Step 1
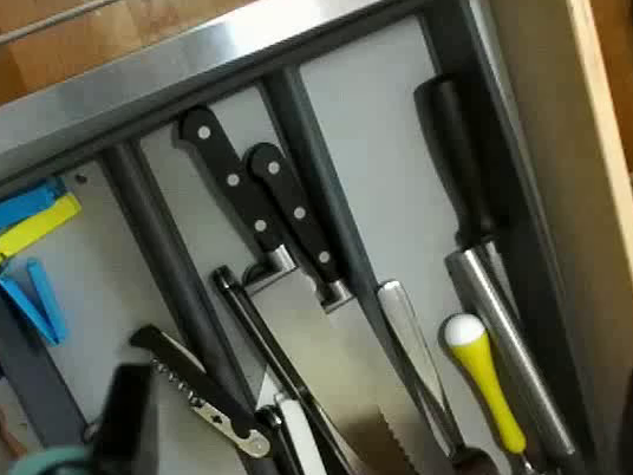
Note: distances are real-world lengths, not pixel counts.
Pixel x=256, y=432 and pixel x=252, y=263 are 11 centimeters apart.
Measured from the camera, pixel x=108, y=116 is 49 centimeters away.
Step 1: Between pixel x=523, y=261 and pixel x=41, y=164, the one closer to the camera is pixel x=41, y=164.
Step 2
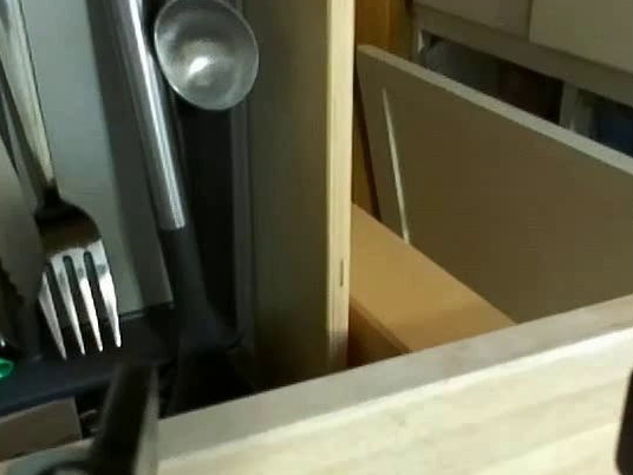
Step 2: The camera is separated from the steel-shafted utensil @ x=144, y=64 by 37 centimeters.
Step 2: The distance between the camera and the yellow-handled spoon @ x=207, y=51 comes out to 38 centimeters.
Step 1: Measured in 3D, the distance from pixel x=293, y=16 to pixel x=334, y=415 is 27 centimeters.
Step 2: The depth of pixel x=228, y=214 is 43 centimeters.
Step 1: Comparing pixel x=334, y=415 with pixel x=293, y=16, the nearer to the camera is pixel x=293, y=16.
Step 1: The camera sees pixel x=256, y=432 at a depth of 57 centimeters.
